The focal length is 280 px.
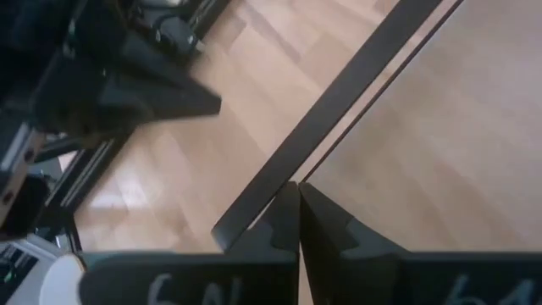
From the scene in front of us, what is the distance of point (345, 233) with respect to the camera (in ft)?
0.225

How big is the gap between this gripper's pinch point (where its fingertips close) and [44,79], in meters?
0.120

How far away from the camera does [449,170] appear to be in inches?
8.76

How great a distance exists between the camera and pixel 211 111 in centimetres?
15.2

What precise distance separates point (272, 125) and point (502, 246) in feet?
0.746

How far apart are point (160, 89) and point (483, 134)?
23.8 cm

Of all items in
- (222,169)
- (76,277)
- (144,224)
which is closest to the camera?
(76,277)

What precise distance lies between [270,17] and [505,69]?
0.830 ft

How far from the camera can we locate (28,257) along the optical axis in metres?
0.535

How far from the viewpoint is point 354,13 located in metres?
0.292

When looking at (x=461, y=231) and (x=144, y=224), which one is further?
(x=144, y=224)

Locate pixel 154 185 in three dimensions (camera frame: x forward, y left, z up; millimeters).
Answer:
(401, 169, -50)

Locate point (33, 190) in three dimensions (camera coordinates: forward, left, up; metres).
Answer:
(0.146, 0.127, -0.021)

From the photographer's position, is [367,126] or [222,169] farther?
[222,169]

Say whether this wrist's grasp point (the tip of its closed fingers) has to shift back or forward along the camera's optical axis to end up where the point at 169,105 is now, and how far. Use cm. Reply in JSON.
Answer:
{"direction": "forward", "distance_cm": 3.4}

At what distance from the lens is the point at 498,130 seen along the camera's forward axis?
0.691ft

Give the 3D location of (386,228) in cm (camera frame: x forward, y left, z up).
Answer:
(23.8, -10.1, -6.7)

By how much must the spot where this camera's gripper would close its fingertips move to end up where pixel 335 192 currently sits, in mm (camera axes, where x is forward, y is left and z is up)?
(156, -53, -22)

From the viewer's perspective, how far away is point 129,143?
0.451 m

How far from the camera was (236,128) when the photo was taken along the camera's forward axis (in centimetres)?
34.3

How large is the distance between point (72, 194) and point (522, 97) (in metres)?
0.629

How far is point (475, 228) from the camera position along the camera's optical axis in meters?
0.207

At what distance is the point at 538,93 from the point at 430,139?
0.077m

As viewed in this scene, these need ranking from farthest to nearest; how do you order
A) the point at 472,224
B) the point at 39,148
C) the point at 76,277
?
1. the point at 76,277
2. the point at 472,224
3. the point at 39,148

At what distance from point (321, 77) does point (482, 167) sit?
0.167 metres

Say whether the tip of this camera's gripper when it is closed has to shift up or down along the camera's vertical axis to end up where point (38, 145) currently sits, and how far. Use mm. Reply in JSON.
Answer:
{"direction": "up", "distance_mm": 21}

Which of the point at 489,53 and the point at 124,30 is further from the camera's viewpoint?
the point at 489,53
